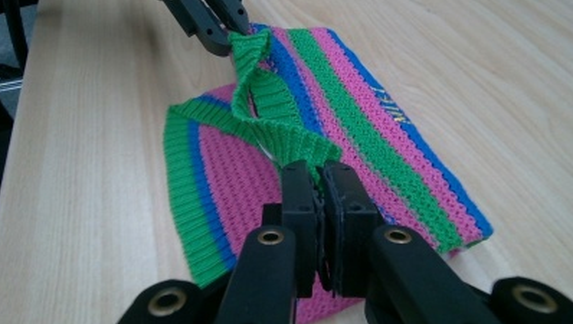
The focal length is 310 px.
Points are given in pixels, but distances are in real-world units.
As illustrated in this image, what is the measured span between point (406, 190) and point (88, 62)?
10.29 inches

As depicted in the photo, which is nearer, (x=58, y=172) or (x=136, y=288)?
(x=136, y=288)

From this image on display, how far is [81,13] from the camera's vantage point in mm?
297

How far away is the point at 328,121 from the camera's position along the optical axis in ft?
0.662

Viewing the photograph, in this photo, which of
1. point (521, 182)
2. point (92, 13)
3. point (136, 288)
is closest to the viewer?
point (136, 288)

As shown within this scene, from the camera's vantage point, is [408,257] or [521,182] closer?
[408,257]

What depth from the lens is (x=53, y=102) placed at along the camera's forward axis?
0.752ft

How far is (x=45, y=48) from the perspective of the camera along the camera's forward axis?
0.266 m

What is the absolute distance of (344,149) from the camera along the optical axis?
18.9 centimetres

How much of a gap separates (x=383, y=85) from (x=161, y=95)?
165mm

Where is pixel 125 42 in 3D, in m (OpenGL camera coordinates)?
(-0.138, 0.103, -0.269)

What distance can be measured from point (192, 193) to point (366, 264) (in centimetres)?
13.0

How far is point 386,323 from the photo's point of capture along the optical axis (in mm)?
69

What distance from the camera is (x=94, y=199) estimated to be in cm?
18.3

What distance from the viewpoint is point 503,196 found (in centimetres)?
18.2

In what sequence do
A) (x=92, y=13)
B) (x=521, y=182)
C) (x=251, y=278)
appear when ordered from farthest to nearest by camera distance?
(x=92, y=13), (x=521, y=182), (x=251, y=278)

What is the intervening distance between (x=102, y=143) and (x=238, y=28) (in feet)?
0.393

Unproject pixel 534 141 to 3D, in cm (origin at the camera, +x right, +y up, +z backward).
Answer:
(16.5, 1.3, -20.4)

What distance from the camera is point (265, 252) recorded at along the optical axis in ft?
0.219

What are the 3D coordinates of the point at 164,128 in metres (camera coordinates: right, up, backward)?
(-0.083, 0.022, -0.213)

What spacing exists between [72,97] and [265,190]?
168mm

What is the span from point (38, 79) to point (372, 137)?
0.256 m

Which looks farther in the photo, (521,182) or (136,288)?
(521,182)
